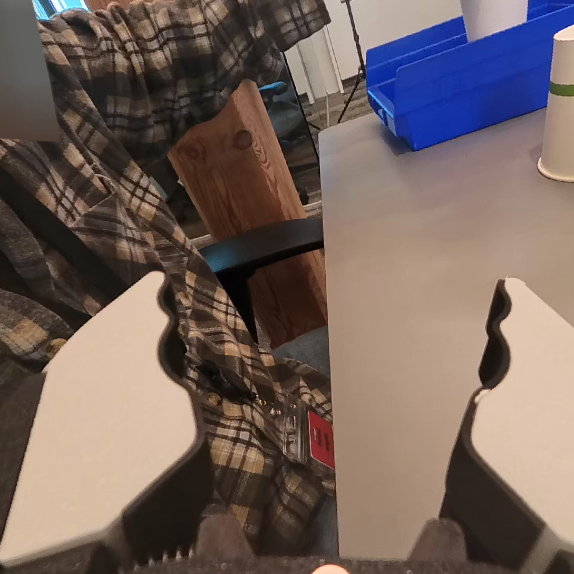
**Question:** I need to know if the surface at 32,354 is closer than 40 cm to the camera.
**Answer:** yes

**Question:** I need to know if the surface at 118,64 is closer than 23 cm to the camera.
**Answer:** no

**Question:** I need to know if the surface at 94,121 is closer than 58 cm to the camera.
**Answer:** yes

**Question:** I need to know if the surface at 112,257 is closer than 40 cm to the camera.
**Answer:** yes

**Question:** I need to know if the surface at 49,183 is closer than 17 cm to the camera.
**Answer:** no

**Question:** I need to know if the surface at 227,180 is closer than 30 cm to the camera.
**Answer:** no

